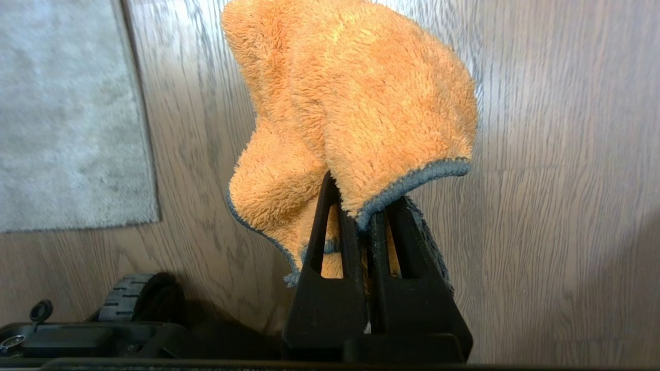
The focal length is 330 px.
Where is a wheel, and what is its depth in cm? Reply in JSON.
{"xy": [145, 299], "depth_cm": 49.0}
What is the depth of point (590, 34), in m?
0.482
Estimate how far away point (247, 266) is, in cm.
57.3
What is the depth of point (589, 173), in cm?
52.0
